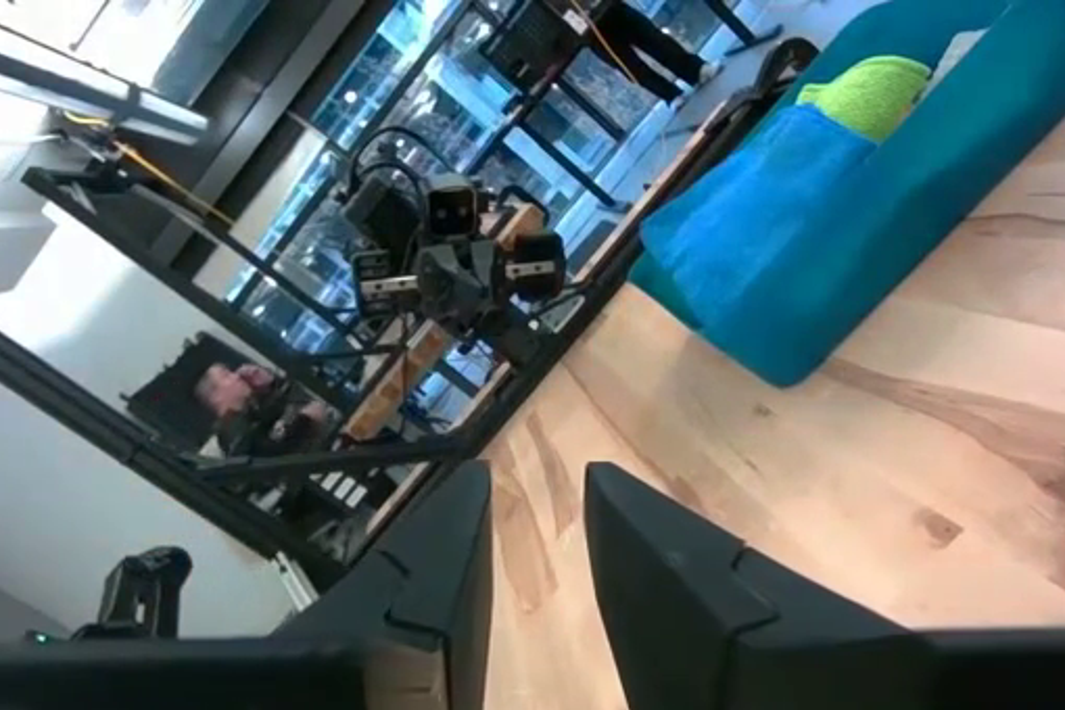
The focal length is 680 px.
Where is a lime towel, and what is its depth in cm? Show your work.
Pixel: (865, 101)
Opposite edges: (846, 124), (879, 57)
Apparent span = √((879 - 846)² + (124 - 57)²) = 75 px
Actual span ≈ 4.4 cm
Depth = focal length × actual span / apparent span = 680 × 4.4 / 75 = 39.9 cm
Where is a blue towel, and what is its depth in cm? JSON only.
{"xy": [717, 232], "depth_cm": 44.8}
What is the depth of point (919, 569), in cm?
25.6
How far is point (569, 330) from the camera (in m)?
0.767
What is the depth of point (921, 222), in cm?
35.4
